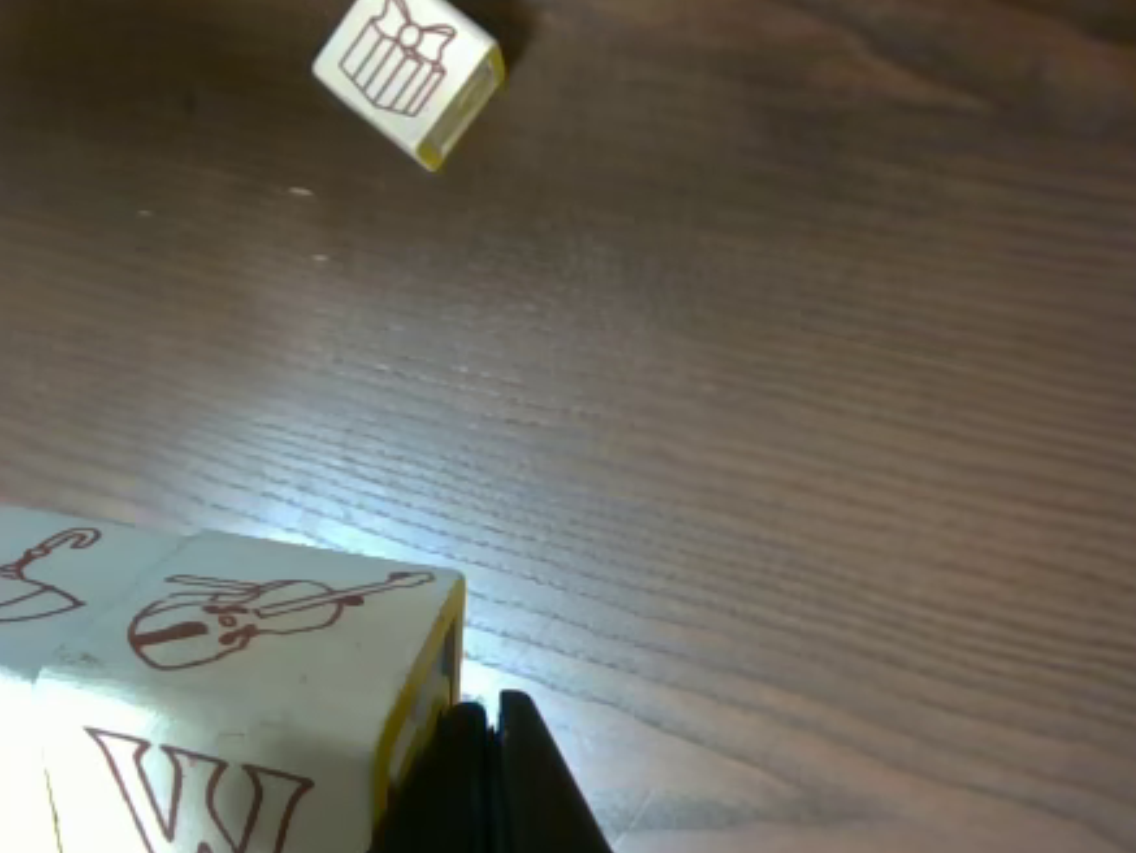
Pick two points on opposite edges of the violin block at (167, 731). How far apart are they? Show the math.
True span ≈ 3.5 cm
Opposite edges: (39, 711), (403, 770)
Span in the image = sqrt((403 - 39)^2 + (770 - 711)^2) = 369 px
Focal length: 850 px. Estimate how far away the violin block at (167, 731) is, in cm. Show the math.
Depth = focal length * true span / span in the image = 850 * 3.5 / 369 = 8.1 cm
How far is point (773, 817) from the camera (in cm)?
23.3
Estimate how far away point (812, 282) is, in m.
0.209
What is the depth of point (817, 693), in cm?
22.6
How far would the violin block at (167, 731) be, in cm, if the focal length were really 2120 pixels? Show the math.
Depth = focal length * true span / span in the image = 2120 * 3.5 / 369 = 20.1 cm
